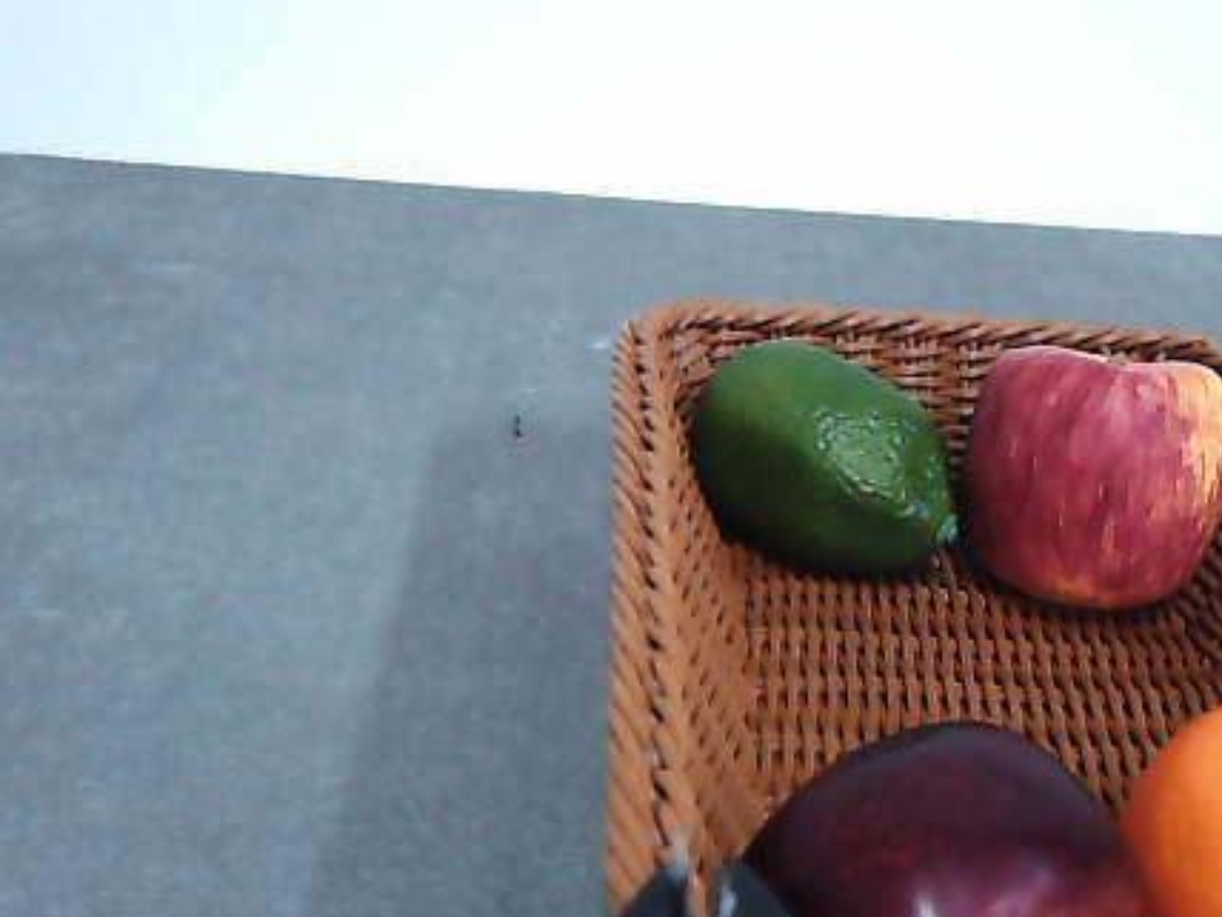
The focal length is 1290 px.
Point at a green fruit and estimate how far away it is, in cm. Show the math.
Location: (820, 458)
Edges: (698, 401), (956, 530)
Size in pixels = √((956 − 698)² + (530 − 401)²) = 288 px
Actual size ≈ 8.1 cm
Depth = focal length × actual size / size in pixels = 1290 × 8.1 / 288 = 36.3 cm
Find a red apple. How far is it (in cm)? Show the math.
Location: (1097, 467)
Edges: (1082, 603), (1111, 359)
Size in pixels = √((1111 − 1082)² + (603 − 359)²) = 246 px
Actual size ≈ 6.4 cm
Depth = focal length × actual size / size in pixels = 1290 × 6.4 / 246 = 33.6 cm
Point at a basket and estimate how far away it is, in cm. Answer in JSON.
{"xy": [755, 667], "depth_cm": 33.3}
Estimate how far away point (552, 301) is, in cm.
57.4
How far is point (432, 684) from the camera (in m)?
0.337
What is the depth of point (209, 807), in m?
0.294
